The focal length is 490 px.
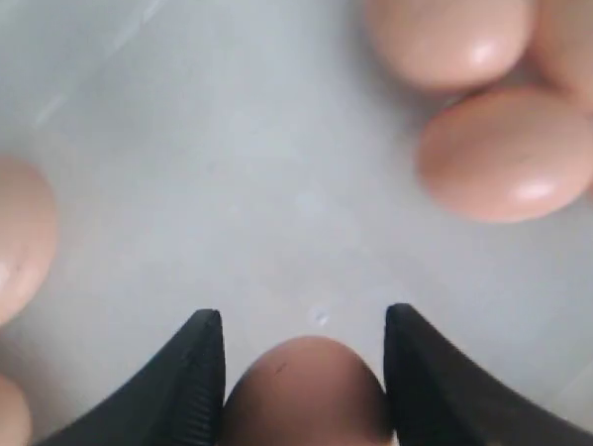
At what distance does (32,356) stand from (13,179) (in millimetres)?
82

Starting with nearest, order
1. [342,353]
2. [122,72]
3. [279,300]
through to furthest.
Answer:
[342,353] < [122,72] < [279,300]

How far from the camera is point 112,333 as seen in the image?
0.631 feet

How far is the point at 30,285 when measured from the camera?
0.508 ft

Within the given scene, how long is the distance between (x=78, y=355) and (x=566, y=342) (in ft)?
0.656

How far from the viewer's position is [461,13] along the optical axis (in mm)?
134

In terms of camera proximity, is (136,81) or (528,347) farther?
(528,347)

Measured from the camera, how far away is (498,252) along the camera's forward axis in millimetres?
201

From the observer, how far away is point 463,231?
198mm

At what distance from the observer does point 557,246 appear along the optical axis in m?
0.203

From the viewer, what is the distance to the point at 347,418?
2.84 inches

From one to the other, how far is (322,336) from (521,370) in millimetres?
149

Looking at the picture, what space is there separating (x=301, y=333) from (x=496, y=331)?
0.447 feet

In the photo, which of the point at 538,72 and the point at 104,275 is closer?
the point at 538,72

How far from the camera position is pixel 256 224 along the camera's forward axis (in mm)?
189

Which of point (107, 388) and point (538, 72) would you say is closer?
point (538, 72)

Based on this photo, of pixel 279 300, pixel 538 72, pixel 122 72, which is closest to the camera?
pixel 538 72

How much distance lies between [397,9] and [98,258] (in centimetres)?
13.7

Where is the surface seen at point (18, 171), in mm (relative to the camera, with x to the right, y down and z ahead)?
(-82, -15, 145)

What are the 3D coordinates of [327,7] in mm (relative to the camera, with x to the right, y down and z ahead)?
(11, -77, 173)

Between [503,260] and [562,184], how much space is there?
0.204 ft

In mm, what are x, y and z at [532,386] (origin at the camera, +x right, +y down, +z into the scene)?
(101, 69, 212)

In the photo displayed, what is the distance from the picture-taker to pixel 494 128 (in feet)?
0.464
